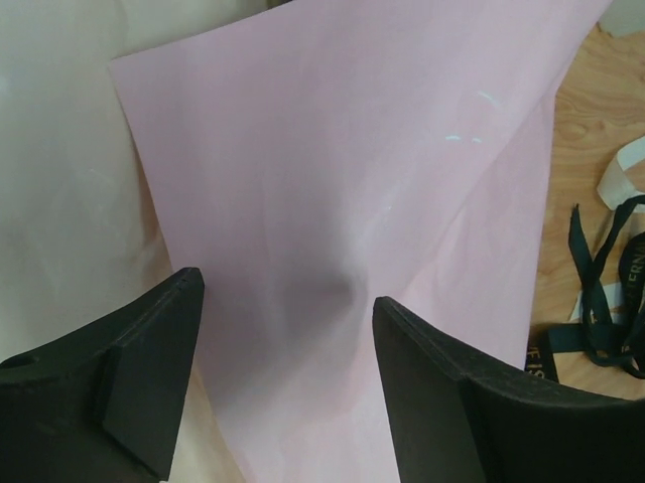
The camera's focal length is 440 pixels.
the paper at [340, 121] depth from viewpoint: 15.9 cm
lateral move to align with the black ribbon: 31.9 cm to the right
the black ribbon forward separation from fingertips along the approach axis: 11.3 cm
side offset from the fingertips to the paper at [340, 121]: 2.0 cm to the right
